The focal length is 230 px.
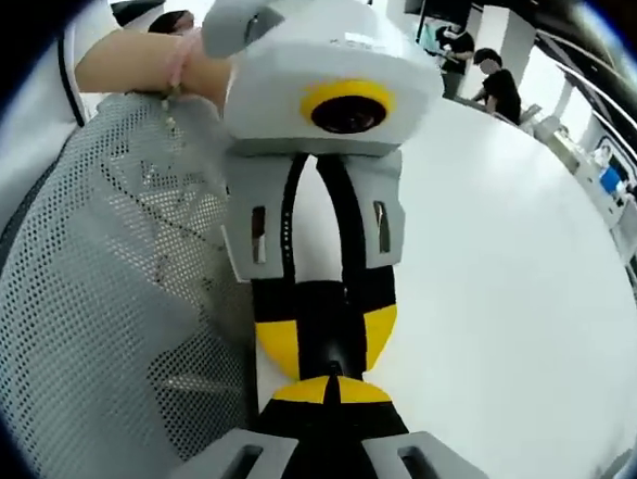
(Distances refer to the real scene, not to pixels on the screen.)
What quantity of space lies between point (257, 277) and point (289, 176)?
47mm

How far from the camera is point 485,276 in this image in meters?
0.181

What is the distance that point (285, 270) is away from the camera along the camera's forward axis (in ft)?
0.343

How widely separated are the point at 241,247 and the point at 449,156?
1.162 ft

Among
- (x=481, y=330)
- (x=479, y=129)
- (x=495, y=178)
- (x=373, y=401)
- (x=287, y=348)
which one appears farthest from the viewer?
(x=479, y=129)

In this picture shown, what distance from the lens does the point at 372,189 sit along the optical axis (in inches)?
4.28

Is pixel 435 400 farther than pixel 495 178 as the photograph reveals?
No

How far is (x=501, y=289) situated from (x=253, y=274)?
0.227 meters

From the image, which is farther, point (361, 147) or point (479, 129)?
point (479, 129)

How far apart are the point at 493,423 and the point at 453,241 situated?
7.09 inches

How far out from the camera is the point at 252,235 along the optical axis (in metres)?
0.098

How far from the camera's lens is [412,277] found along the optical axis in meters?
0.179

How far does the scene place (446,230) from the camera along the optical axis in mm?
212

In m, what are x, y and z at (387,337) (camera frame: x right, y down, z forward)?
(0.042, 0.058, 0.124)

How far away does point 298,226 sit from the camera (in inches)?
8.13

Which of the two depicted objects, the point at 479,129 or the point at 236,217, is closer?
the point at 236,217

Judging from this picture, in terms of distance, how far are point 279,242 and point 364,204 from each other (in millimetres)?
44

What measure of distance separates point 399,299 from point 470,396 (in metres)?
0.103

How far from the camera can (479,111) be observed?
0.597 meters

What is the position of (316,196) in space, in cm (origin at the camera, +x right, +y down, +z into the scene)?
(-0.2, -4.4, 23.2)

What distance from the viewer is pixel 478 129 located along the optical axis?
0.437 meters

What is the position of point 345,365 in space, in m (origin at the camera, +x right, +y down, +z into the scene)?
(0.016, 0.076, 0.123)

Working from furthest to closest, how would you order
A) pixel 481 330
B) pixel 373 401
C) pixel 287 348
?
pixel 481 330
pixel 287 348
pixel 373 401
